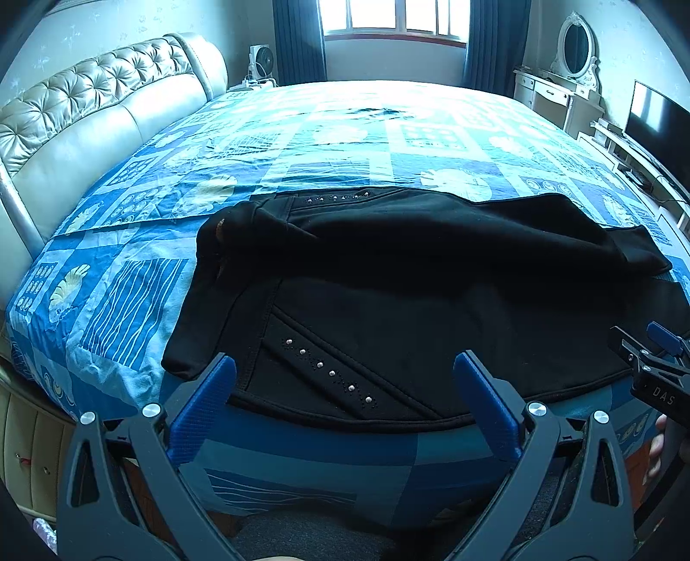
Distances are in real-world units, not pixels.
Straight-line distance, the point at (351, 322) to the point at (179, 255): 25.5 centimetres.
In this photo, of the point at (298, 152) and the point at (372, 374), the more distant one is the point at (298, 152).
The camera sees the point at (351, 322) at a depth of 22.2 centimetres.
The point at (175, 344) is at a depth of 20.8 centimetres.
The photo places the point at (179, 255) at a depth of 30.8 centimetres.
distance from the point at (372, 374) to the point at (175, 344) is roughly 18.2 centimetres
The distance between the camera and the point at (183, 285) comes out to 27.1 centimetres.
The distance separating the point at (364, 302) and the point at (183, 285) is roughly 21.1 centimetres.
